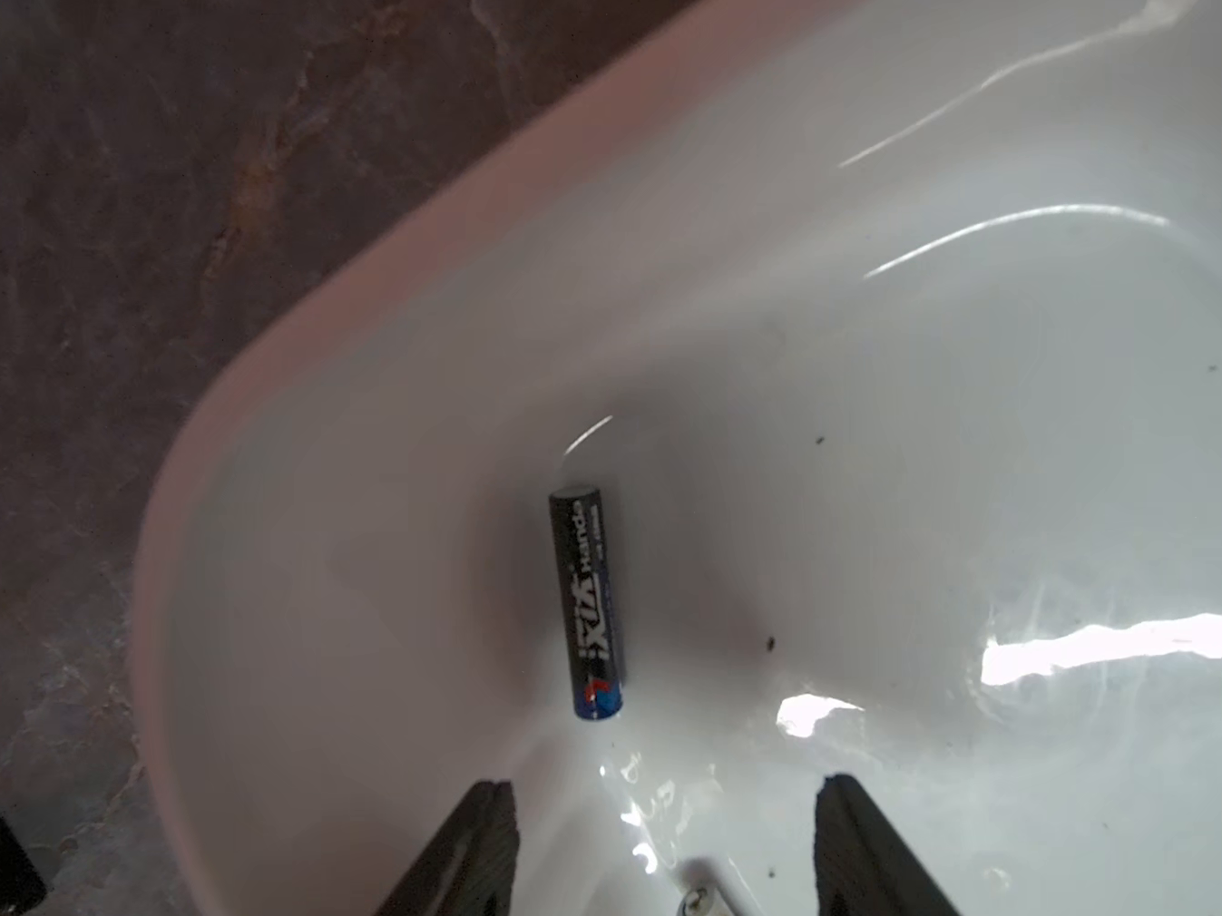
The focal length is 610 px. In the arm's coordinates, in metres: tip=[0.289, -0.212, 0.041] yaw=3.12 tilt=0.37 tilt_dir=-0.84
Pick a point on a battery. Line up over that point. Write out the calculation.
Battery: at (575, 505)
Spot straight below the gripper: (700, 704)
Gap right in the picture ≈ -0.022 m
Gap up in the picture ≈ 0.039 m
Picture right, in the arm's axes = (cos(yaw), sin(yaw)) = (cos(3.12), sin(3.12)) = (-1.000, 0.022)
Picture up, in the arm's axes = (-sin(yaw), cos(yaw)) = (-0.022, -1.000)
Move = gap right × picture right + gap up × picture up = -0.022 × (-1.000, 0.022) + 0.039 × (-0.022, -1.000) = (0.021, -0.039) m
Goal = tip + move = (0.289, -0.212) + (0.021, -0.039) = (0.310, -0.251) m
Distance to move = √(0.021² + (-0.039)²) = 0.044 m
Lined up already (within 0.02 m)? 0.044 ≥ 0.02, so no
